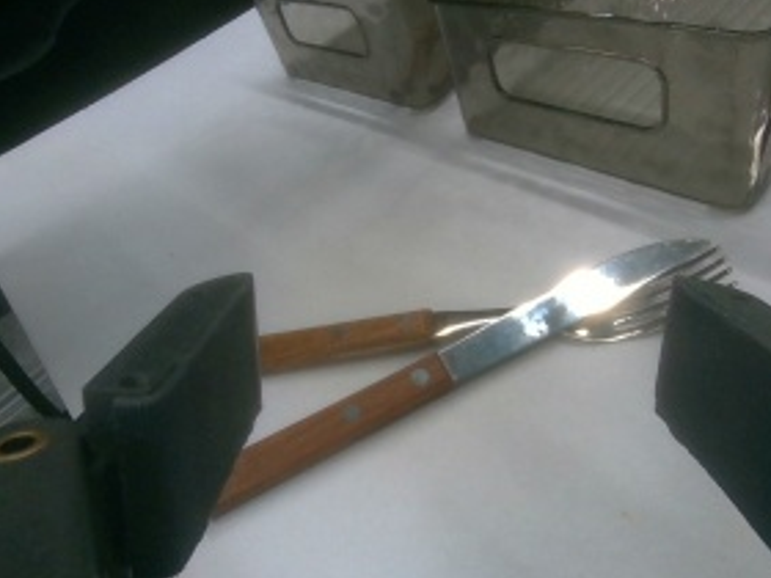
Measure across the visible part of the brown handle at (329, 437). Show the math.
Actual size ≈ 1.5 cm
Endpoints: (317, 414), (337, 453)
Size in the image = √((337 − 317)² + (453 − 414)²) = 44 px
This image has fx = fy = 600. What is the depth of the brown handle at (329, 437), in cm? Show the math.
Depth = focal length × actual size ÷ size in the image = 600 × 1.5 ÷ 44 = 20.5 cm
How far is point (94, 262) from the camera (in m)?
0.34
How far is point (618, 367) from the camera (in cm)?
20.5
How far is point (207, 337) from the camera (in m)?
0.08
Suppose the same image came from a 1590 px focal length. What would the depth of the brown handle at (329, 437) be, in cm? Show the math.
Depth = focal length × actual size ÷ size in the image = 1590 × 1.5 ÷ 44 = 54.2 cm
